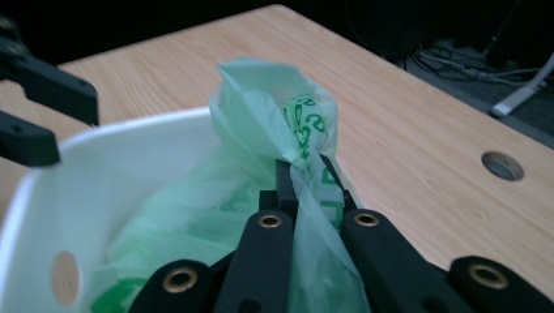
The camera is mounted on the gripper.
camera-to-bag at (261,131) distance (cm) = 10.3
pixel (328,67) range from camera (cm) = 48.8
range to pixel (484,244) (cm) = 28.4
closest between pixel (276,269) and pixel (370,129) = pixel (276,269)
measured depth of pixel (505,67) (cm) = 174.1
